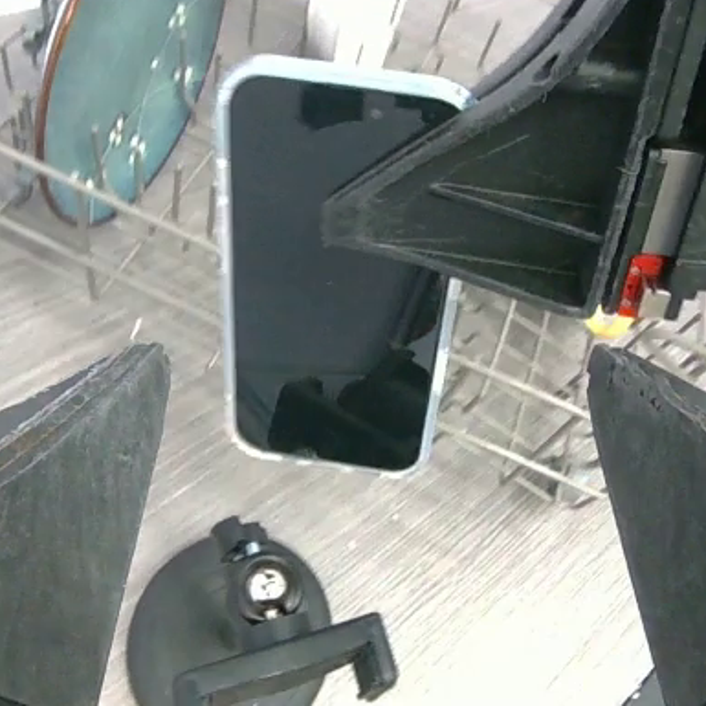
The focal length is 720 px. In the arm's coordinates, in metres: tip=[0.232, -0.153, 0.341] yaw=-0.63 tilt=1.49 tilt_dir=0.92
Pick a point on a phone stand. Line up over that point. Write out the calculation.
Phone stand: at (231, 622)
Going straight down, the gripper lands at: (279, 544)
Offset right in the picture: about -0.014 m
Offset up in the picture: about -0.028 m
Picture right, in the arm's axes = (cos(yaw), sin(yaw)) = (cos(-0.63), sin(-0.63)) = (0.808, -0.589)
Picture up, in the arm's axes = (-sin(yaw), cos(yaw)) = (0.589, 0.808)
Move = offset right * picture right + offset up * picture up = -0.014 * (0.808, -0.589) + (-0.028) * (0.589, 0.808) = (-0.028, -0.014) m
Goal = tip + move = (0.232, -0.153) + (-0.028, -0.014) = (0.204, -0.167) m
Distance to move = sqrt((-0.028)^2 + (-0.014)^2) = 0.031 m
Lined up already (within 0.02 m)? 0.031 >= 0.02, so no
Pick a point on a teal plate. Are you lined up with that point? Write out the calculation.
Teal plate: at (145, 4)
Going straight down, the gripper lands at: (279, 544)
Offset right in the picture: about -0.106 m
Offset up in the picture: about 0.311 m
Picture right, in the arm's axes = (cos(yaw), sin(yaw)) = (cos(-0.63), sin(-0.63)) = (0.808, -0.589)
Picture up, in the arm's axes = (-sin(yaw), cos(yaw)) = (0.589, 0.808)
Move = offset right * picture right + offset up * picture up = -0.106 * (0.808, -0.589) + 0.311 * (0.589, 0.808) = (0.098, 0.314) m
Goal = tip + move = (0.232, -0.153) + (0.098, 0.314) = (0.330, 0.161) m
Distance to move = sqrt(0.098^2 + 0.314^2) = 0.329 m
Lined up (within 0.02 m)? 0.329 >= 0.02, so no
